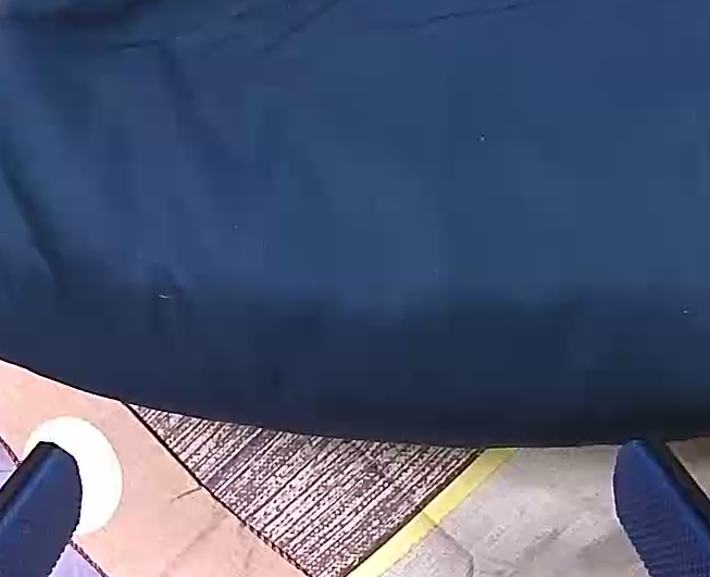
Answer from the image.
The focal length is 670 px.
<question>What depth would a depth sensor at the camera report for pixel x=706, y=381 (cm)? A rough figure will do.</question>
<answer>Roughly 18 cm from the viewpoint.</answer>
<question>Estimate depth: pixel x=335, y=372. (in cm) A rough figure will do.</question>
<answer>Close to 20 cm.</answer>
<question>Depth estimate for pixel x=316, y=281, please. (in cm) A rough figure will do.</question>
<answer>It's 19 cm away.</answer>
<question>Between pixel x=418, y=270 and pixel x=97, y=517, which is nearer the lens?</question>
<answer>Should be pixel x=418, y=270.</answer>
<question>Given pixel x=241, y=242 and pixel x=307, y=9, return the one closer to the camera.</question>
<answer>That would be pixel x=241, y=242.</answer>
<question>Kindly provide the distance between pixel x=241, y=242 and pixel x=418, y=270. (in cm) A rough figure will do.</question>
<answer>Around 5 cm.</answer>
<question>From pixel x=316, y=281, how far is pixel x=335, y=372 (cm)? A rough figure will do.</question>
<answer>roughly 3 cm</answer>
